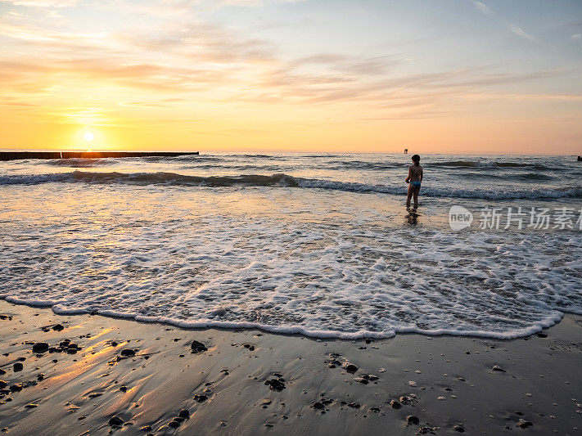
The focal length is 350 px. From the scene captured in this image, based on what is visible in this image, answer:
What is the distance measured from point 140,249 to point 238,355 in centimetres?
483

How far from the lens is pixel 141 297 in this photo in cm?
504

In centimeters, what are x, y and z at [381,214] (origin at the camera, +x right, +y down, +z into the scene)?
(344, -12, 1300)

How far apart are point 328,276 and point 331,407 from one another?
3.36 m

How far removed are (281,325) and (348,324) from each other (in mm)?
817

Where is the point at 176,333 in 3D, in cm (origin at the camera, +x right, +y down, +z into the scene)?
(-131, 133, 404)

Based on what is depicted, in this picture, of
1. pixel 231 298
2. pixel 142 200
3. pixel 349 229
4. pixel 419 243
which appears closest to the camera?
pixel 231 298

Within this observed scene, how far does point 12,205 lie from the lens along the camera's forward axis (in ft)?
43.8

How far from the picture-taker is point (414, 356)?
349 cm

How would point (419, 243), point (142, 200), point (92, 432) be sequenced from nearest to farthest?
point (92, 432) < point (419, 243) < point (142, 200)

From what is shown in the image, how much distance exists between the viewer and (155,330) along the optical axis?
13.5 feet

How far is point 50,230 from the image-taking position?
9200 mm

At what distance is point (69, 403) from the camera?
2.79m

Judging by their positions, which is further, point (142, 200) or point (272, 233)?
point (142, 200)

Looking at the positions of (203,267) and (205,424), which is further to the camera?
(203,267)

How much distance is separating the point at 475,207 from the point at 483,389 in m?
14.6

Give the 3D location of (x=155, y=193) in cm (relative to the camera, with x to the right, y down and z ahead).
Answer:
(-705, -128, 1845)

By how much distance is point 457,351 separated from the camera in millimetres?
3595

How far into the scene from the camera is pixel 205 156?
218ft

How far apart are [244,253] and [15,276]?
3.84 meters

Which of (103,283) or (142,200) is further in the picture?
(142,200)

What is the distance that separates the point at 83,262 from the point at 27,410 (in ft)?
14.1

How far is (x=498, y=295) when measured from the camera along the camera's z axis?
5212 mm
